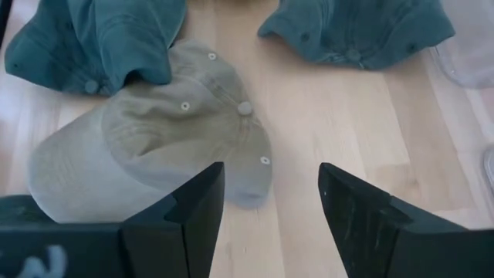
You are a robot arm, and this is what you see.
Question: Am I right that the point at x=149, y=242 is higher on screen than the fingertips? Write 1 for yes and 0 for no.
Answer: 0

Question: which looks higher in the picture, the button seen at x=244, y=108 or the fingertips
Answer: the button seen at x=244, y=108

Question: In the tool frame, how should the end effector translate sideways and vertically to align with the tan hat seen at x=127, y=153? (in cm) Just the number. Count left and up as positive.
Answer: (11, -3)

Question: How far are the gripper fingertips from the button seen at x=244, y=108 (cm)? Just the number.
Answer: 16

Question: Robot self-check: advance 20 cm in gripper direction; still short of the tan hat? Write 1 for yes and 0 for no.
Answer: 0

